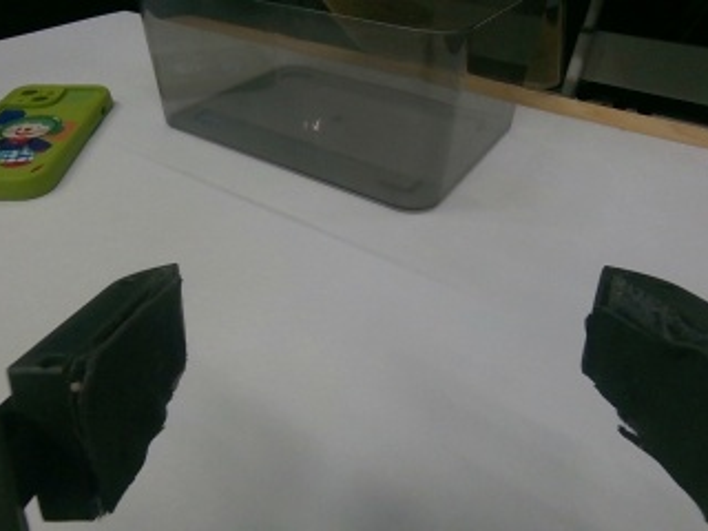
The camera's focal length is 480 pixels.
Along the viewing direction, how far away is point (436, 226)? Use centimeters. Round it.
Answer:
27 centimeters
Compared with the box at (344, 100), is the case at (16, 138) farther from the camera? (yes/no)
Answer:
yes
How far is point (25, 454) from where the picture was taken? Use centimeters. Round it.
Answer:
6 centimeters
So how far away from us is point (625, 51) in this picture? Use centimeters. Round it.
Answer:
145 centimeters
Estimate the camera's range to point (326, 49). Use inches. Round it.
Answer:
10 inches
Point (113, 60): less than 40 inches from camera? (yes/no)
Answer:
yes
